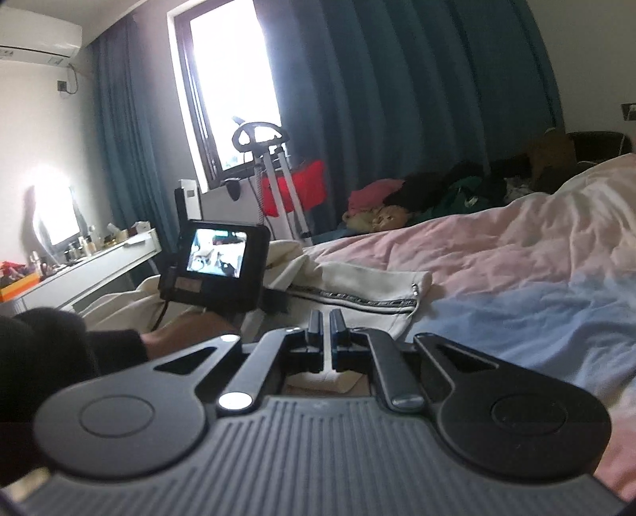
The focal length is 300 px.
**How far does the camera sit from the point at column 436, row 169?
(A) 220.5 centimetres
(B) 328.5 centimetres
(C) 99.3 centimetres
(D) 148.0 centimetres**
D

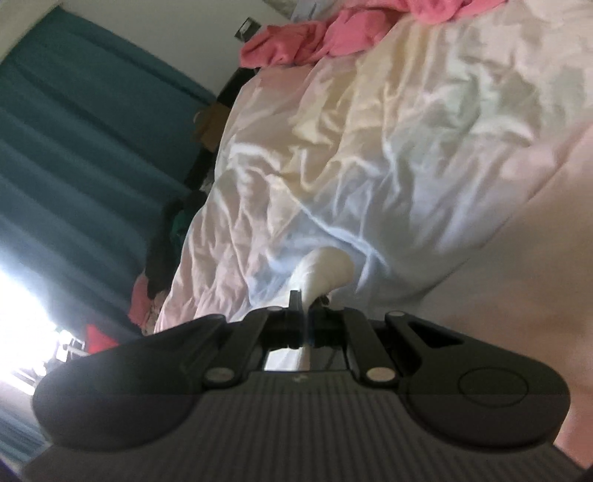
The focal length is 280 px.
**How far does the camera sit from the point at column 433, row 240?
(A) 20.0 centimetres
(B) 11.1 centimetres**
A

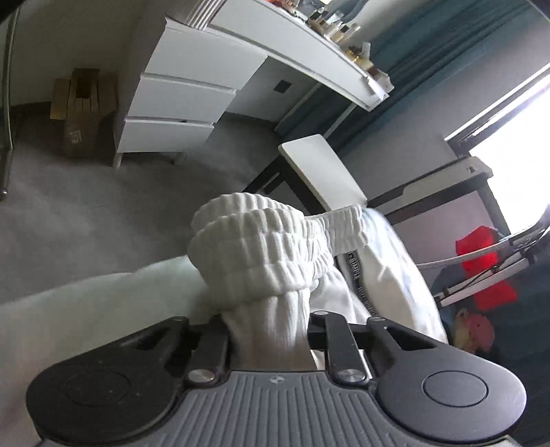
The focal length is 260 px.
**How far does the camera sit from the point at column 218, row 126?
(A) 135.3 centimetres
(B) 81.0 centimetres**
A

